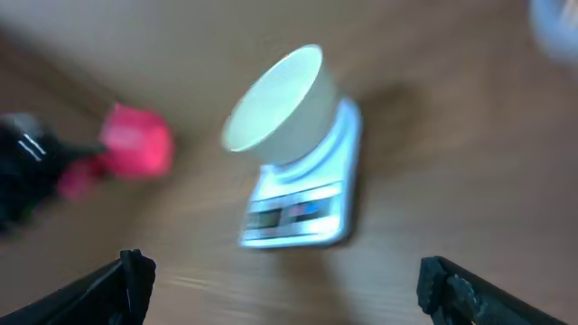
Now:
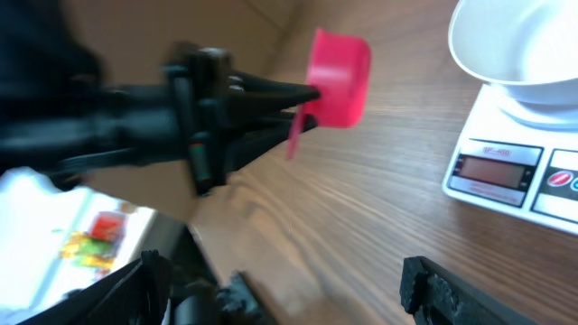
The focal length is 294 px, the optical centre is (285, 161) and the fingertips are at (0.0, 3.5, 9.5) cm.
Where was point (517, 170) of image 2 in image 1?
[278, 213]
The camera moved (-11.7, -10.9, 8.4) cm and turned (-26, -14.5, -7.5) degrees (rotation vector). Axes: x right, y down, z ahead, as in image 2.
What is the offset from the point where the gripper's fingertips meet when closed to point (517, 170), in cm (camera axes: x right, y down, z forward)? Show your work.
Same point in image 1: (278, 213)
Lens distortion: small
With the camera's turn undone = (278, 213) rotated by (26, 14.5, 7.5) degrees = (358, 80)
Shift in x = 358 - 517 = -159 px
Pixels from centre = 358 - 285 = 73 px
Depth = (focal length * move right - pixels from centre * move ahead) / shift = (294 * (-11.7) - 73 * 8.4) / (-159) = (-3439.8 - 613.2) / (-159) = -4053 / (-159) = 25.5 cm
Right of the camera: about 20.3 cm
Down from the camera: about 0.7 cm
Offset = (right, down, depth) - fingertips = (20.3, 0.7, 25.5) - (0.0, 3.5, 9.5) = (20.3, -2.8, 16.0) cm
If I closed now, would that point be between the fingertips? no
